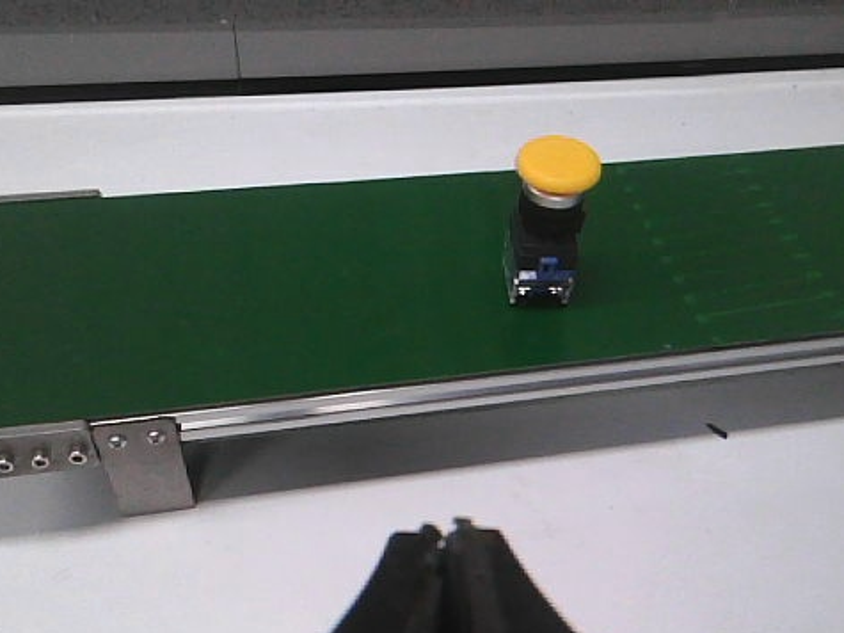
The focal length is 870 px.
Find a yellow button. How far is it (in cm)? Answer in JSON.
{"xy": [555, 164], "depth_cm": 38.8}
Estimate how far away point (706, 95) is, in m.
0.694
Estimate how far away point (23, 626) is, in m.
0.377
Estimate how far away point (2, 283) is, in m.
0.412
